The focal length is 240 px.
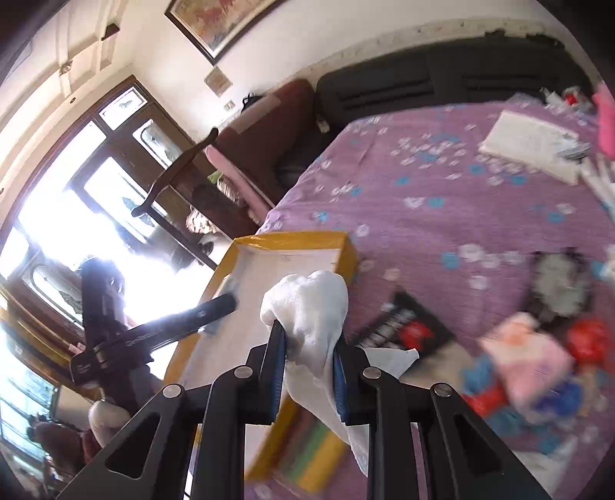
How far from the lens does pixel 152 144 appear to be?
235.0 cm

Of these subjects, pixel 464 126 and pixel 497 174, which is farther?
pixel 464 126

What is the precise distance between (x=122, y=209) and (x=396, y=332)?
127.38 inches

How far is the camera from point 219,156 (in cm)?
120.2

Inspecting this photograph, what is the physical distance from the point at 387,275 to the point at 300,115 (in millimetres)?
1559

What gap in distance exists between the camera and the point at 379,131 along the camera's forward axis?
0.488m

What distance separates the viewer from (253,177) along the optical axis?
2.936ft

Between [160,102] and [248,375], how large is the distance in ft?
12.178

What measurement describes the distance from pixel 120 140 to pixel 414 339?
3.477 meters

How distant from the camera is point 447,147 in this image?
32.7 cm

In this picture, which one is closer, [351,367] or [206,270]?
[351,367]

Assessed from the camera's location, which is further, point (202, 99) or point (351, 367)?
point (202, 99)

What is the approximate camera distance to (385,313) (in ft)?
0.603

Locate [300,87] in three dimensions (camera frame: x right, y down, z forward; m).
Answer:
(-0.023, -1.328, 1.401)

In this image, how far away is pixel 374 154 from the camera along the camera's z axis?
43.3 centimetres

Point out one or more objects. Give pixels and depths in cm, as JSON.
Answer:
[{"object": "white towel", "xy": [311, 308], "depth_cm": 11.2}, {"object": "purple tablecloth", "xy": [441, 184], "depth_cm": 28.8}]

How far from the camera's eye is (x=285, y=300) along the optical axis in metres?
0.121

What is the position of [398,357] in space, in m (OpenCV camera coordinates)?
(0.057, 0.056, 0.127)
